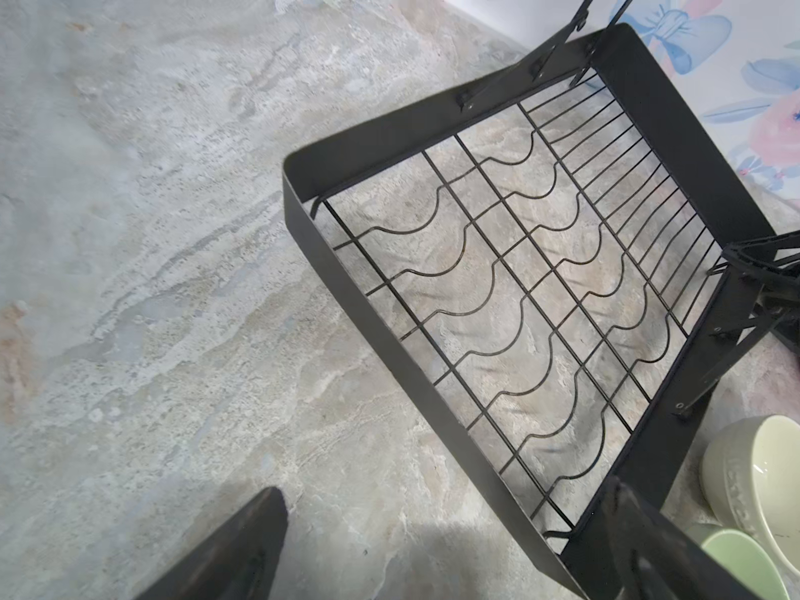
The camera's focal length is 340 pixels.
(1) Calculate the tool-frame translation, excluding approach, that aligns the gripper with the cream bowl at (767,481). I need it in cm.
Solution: right 32 / down 21
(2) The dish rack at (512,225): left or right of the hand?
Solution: right
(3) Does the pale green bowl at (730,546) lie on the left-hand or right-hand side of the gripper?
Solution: right
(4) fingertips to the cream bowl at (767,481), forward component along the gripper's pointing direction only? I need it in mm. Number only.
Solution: 165
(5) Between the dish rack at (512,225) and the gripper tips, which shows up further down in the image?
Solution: the gripper tips
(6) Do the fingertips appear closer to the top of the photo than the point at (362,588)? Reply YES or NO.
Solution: YES
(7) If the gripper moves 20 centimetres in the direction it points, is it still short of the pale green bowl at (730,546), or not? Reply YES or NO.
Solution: NO
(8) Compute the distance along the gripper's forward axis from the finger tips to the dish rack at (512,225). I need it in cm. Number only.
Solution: 24
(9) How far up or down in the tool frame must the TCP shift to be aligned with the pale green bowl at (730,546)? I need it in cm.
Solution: down 17
